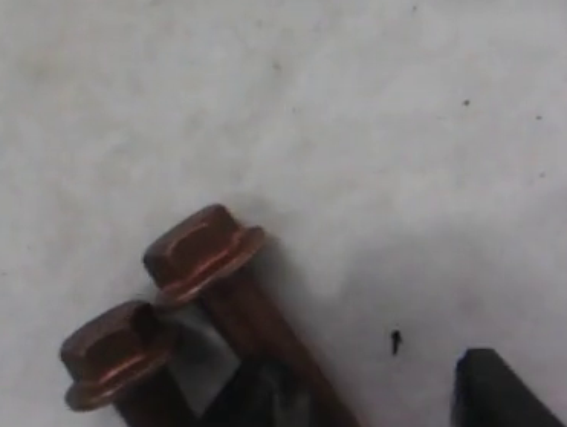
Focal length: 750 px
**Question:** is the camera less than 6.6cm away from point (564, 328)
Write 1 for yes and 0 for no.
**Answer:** 0

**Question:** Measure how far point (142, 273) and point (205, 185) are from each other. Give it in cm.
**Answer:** 1.8cm

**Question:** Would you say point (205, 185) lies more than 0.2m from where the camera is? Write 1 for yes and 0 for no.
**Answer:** 0

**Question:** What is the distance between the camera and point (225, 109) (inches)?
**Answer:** 4.8in

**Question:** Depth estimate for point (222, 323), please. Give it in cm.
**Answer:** 11.9cm

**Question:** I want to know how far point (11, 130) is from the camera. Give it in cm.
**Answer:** 12.6cm

